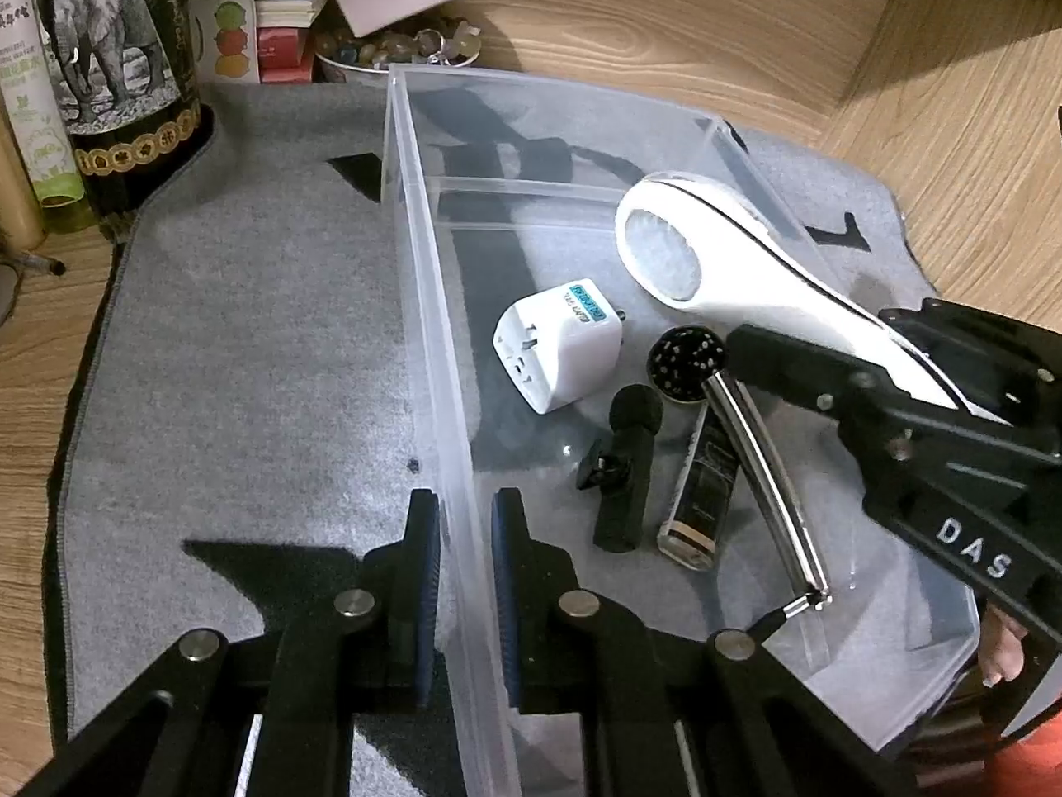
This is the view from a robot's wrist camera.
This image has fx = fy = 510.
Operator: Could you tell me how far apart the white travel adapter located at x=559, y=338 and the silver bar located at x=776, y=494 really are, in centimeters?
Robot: 10.0 cm
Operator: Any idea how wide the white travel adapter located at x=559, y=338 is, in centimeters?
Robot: 4.2 cm
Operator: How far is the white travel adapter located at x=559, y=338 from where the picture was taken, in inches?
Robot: 6.2 in
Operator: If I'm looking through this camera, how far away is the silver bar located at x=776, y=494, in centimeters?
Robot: 15.6 cm
